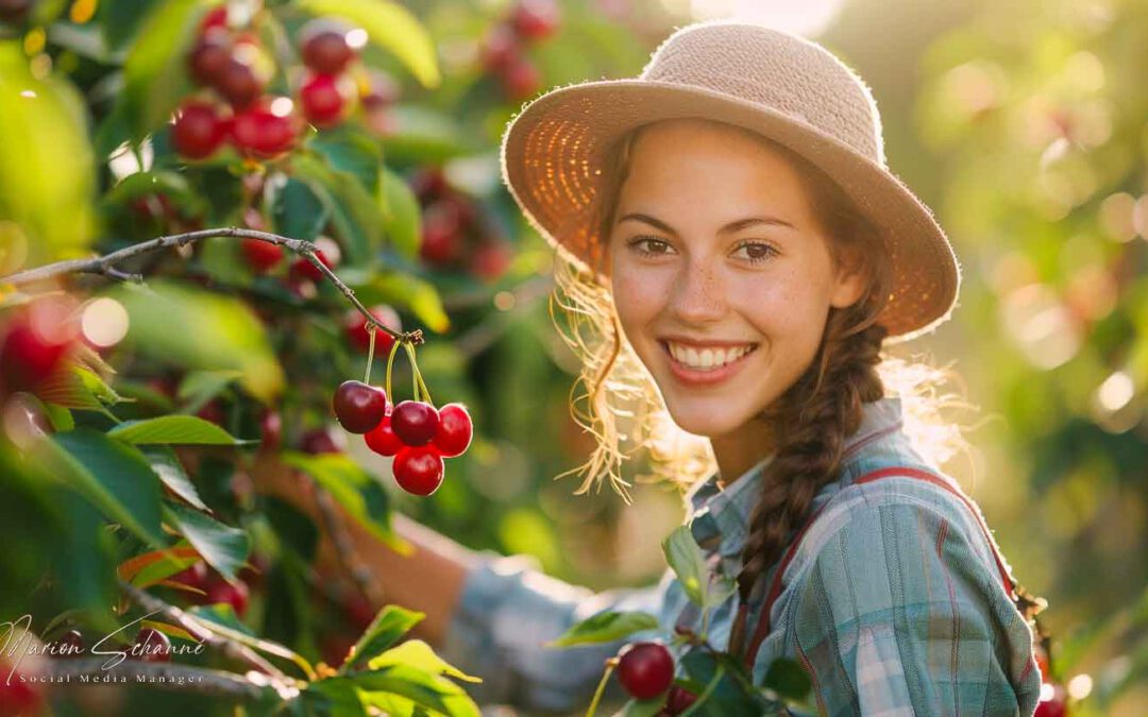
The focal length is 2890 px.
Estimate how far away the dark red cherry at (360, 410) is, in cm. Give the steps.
Edges: (332, 407), (387, 407)
True span: about 2.7 cm
Span in the image = 387 - 332 = 55 px
Depth = focal length * true span / span in the image = 2890 * 2.7 / 55 = 141.9 cm
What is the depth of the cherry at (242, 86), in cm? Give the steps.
Edges: (220, 66), (256, 100)
True span: about 2.8 cm
Span in the image = sqrt((256 - 220)^2 + (100 - 66)^2) = 50 px
Depth = focal length * true span / span in the image = 2890 * 2.8 / 50 = 161.8 cm
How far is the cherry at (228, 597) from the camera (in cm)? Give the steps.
Edges: (206, 583), (248, 603)
True span: about 2.6 cm
Span in the image = sqrt((248 - 206)^2 + (603 - 583)^2) = 47 px
Depth = focal length * true span / span in the image = 2890 * 2.6 / 47 = 159.9 cm
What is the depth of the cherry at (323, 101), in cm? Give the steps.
Edges: (323, 74), (323, 128)
True span: about 3.2 cm
Span in the image = 128 - 74 = 54 px
Depth = focal length * true span / span in the image = 2890 * 3.2 / 54 = 171.3 cm
